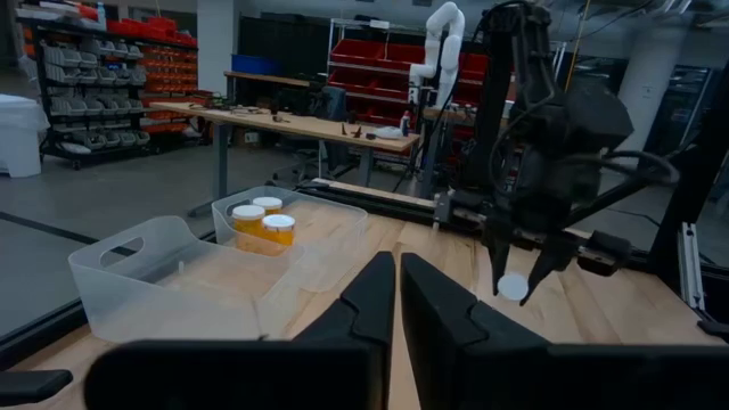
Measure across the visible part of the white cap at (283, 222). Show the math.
Actual span ≈ 4.1 cm
Opposite edges: (263, 222), (294, 222)
Apparent span = 294 - 263 = 31 px
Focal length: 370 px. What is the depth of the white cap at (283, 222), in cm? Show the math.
Distance = focal length × actual span / apparent span = 370 × 4.1 / 31 = 48.9 cm
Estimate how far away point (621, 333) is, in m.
0.484
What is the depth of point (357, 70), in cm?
392.7
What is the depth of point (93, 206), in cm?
264.9
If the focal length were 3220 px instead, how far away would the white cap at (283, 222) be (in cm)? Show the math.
Distance = focal length × actual span / apparent span = 3220 × 4.1 / 31 = 425.9 cm
